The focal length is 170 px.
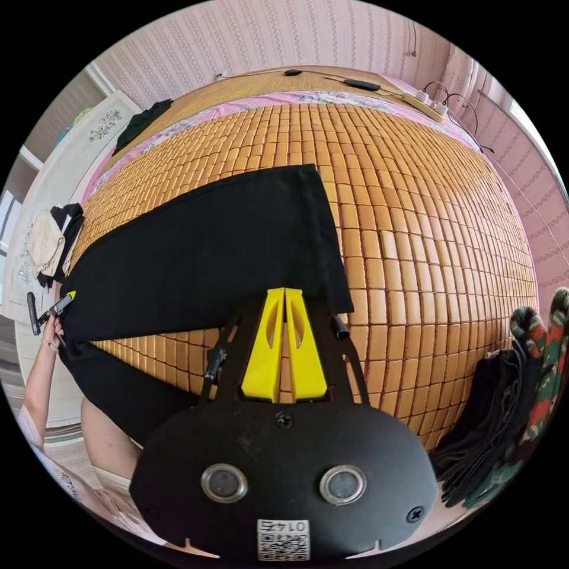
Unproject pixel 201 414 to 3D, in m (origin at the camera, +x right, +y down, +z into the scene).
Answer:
(-0.029, 0.043, 0.043)

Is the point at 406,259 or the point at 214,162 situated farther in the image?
the point at 214,162

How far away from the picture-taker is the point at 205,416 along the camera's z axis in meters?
0.04

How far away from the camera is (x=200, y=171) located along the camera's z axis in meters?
0.23

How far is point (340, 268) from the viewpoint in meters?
0.16

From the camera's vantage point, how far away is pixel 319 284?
16.3 centimetres

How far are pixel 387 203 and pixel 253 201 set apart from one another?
0.18 m

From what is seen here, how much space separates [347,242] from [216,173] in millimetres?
237

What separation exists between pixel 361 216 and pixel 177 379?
30.7 cm

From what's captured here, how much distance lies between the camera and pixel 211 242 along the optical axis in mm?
188

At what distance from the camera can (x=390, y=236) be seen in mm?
168

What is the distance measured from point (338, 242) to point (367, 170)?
0.457 feet

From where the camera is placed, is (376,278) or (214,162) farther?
(214,162)

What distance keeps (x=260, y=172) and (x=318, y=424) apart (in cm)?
27.4

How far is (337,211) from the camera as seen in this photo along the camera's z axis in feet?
0.60

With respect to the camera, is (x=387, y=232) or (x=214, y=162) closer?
(x=387, y=232)

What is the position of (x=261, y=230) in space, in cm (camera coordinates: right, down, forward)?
(-2.9, -6.7, 18.3)

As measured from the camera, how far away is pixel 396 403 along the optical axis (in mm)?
133

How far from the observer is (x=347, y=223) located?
0.18 metres

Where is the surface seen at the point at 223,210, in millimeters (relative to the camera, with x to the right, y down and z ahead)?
(-83, -105, 196)

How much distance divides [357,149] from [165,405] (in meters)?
0.48
